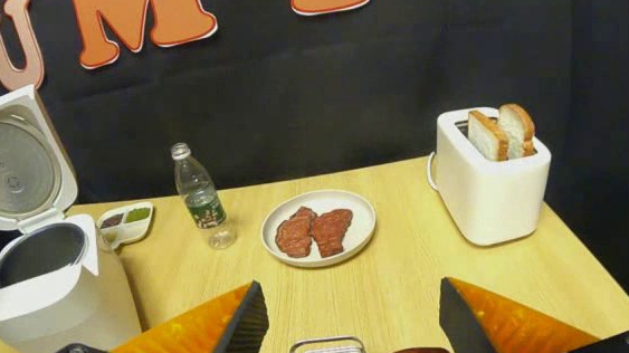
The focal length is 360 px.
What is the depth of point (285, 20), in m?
0.70
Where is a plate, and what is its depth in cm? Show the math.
Pixel: (324, 201)
Edge pixels: (262, 240), (375, 217)
Size in the image = √((375 - 262)² + (240 - 217)²) = 115 px
Physical size ≈ 20.6 cm
Distance from the camera = focal length × physical size / size in the image = 360 × 20.6 / 115 = 64.5 cm
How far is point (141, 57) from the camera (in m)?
0.70
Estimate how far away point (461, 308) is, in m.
0.12
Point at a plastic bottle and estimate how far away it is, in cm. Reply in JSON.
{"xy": [190, 175], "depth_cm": 55.9}
